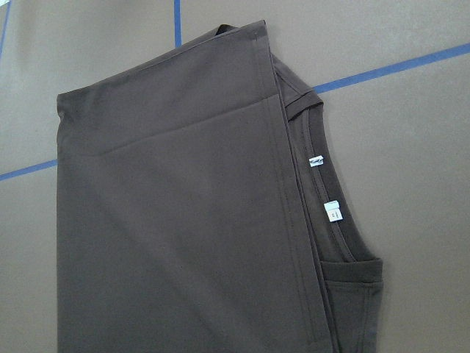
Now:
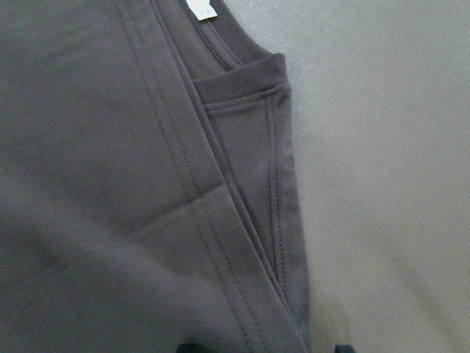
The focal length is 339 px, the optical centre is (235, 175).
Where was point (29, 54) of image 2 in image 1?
[231, 222]
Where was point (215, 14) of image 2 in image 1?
[341, 218]
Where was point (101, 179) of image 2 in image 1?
[262, 312]
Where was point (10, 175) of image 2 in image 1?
[217, 295]
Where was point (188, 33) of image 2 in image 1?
[322, 228]
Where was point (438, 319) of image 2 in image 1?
out of view
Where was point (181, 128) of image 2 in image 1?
[309, 293]
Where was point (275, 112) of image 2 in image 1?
[369, 299]
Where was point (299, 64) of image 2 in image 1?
[393, 267]
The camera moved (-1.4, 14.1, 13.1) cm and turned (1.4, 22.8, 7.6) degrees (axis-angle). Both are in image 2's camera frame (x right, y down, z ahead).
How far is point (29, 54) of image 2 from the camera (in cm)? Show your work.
Same point in image 1: (231, 222)
Lens distortion: small
Without the rotation = (231, 222) rotated by (-1.4, -22.8, -7.6) degrees = (96, 245)
Disparity in y = 245 − 54 = 191 px
Pixels from centre = 245 − 175 = 70 px
Depth = (focal length × move down − pixels from centre × move ahead) ÷ disparity = (339 × 14.1 − 70 × 13.1) ÷ 191 = (4779.9 − 917) ÷ 191 = 3862.9 ÷ 191 = 20.2 cm
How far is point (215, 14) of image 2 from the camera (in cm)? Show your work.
Same point in image 1: (341, 218)
Lens distortion: small
Without the rotation = (341, 218) rotated by (-1.4, -22.8, -7.6) degrees = (208, 219)
Disparity in y = 219 − 14 = 205 px
Pixels from centre = 219 − 175 = 44 px
Depth = (focal length × move down − pixels from centre × move ahead) ÷ disparity = (339 × 14.1 − 44 × 13.1) ÷ 205 = (4779.9 − 576.4) ÷ 205 = 4203.5 ÷ 205 = 20.5 cm
